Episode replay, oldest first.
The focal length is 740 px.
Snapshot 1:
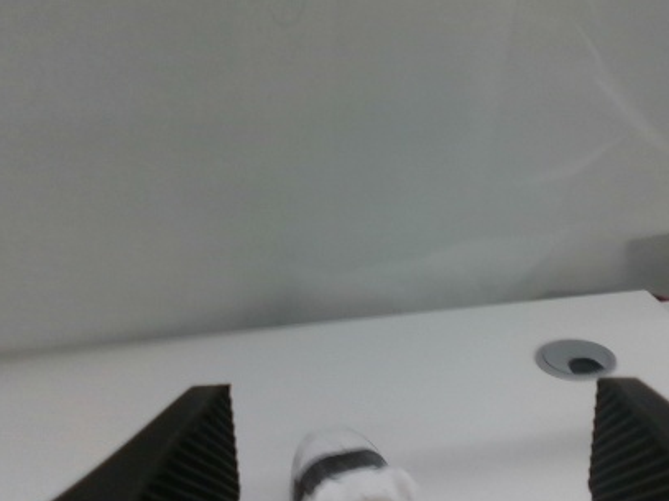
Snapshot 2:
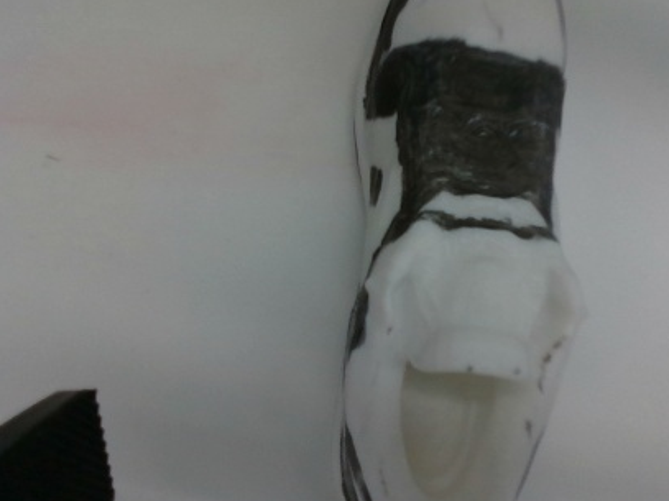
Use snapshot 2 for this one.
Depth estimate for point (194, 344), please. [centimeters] 20.9 cm
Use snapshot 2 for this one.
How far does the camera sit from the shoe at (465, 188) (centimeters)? 15.9 cm
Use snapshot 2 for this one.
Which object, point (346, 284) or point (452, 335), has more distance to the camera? Point (346, 284)
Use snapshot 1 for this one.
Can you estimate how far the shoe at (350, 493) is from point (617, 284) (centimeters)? 46.0 cm
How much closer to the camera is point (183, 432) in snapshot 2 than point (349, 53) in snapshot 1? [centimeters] 34.8 cm
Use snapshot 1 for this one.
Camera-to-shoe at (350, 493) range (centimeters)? 30.3 cm
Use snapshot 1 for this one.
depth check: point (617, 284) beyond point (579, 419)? Yep
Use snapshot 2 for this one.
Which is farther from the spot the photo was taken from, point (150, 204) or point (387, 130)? Point (150, 204)
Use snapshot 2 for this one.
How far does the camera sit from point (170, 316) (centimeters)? 20.8 cm
